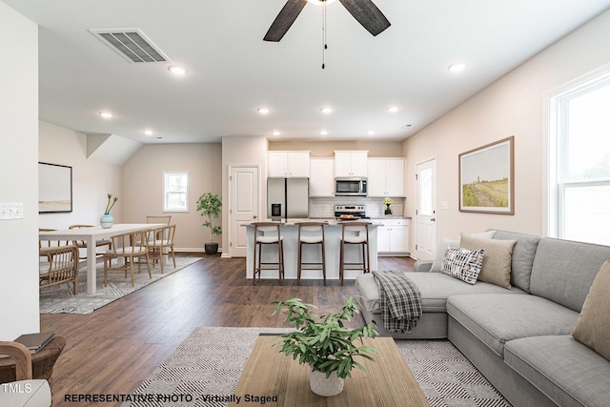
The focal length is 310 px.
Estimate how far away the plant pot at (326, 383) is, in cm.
130.4
